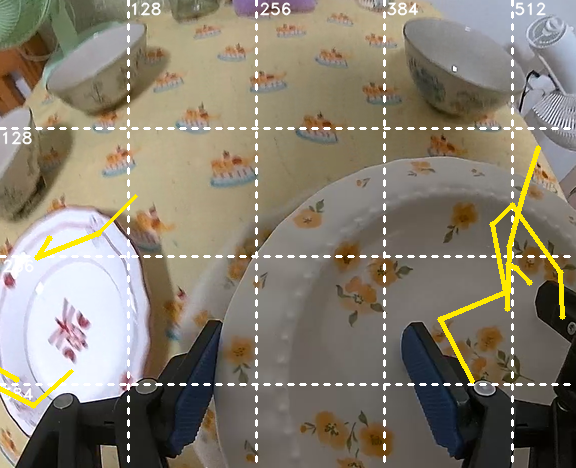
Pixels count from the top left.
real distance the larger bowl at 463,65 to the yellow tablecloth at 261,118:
22.0 centimeters
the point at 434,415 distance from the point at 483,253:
9.3 centimeters
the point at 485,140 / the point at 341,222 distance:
22.9 centimeters
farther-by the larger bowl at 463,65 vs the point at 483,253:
12.1 centimeters
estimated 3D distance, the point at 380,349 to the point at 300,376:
4.0 centimeters
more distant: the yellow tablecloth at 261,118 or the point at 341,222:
the yellow tablecloth at 261,118
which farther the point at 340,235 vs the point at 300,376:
the point at 340,235
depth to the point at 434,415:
7.2 centimeters
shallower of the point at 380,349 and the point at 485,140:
the point at 380,349
